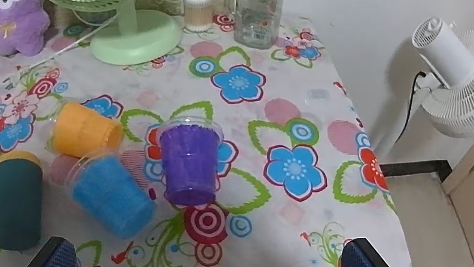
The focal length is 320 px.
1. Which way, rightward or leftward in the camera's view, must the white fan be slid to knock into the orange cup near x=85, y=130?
leftward
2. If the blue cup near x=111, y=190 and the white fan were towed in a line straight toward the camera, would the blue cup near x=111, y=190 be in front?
yes
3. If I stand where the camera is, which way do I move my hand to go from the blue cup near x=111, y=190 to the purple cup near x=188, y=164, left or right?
right
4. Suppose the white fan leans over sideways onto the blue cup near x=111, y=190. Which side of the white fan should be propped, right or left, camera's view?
left
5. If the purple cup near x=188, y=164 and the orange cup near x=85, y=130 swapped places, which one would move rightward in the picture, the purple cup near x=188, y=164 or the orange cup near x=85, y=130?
the orange cup
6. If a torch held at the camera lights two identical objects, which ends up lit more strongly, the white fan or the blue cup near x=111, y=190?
the blue cup
